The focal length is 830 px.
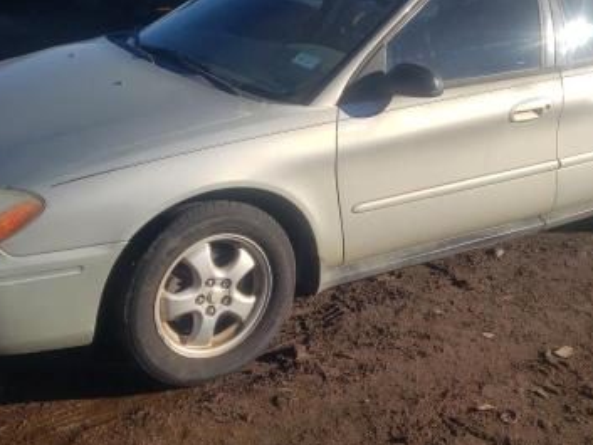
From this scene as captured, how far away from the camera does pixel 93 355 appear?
327 centimetres

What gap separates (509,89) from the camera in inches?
140

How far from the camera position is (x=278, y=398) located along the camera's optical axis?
3.08 meters

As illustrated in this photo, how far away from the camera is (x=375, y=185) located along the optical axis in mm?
3296

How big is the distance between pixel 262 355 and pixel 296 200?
0.68 meters

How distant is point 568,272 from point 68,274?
2.49 m

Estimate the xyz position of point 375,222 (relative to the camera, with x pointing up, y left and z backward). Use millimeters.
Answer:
(2, -319, -3360)

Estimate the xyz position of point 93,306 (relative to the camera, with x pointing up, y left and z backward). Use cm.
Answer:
(-28, 69, -283)

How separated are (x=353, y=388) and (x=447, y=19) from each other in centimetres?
159

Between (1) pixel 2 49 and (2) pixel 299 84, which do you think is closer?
(2) pixel 299 84

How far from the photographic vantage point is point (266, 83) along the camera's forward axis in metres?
3.34

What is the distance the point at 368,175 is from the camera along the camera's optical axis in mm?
3261

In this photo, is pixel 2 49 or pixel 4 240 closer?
pixel 4 240

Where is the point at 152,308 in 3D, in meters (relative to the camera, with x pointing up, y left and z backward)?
(-0.30, 0.50, -2.91)

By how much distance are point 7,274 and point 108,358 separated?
2.30 feet

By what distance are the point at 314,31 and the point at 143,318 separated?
1443 mm

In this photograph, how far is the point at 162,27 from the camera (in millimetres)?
4007

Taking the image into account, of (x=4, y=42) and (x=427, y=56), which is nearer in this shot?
(x=427, y=56)

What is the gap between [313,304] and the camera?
3769mm

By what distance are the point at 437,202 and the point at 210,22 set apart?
136cm

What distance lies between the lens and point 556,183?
12.6ft

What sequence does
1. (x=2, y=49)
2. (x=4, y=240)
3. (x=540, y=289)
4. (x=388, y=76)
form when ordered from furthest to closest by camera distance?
(x=2, y=49) > (x=540, y=289) > (x=388, y=76) > (x=4, y=240)

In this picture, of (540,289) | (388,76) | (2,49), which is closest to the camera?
(388,76)
